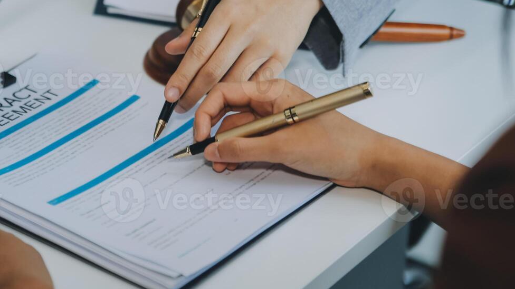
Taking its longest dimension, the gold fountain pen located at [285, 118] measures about 13.3 cm.
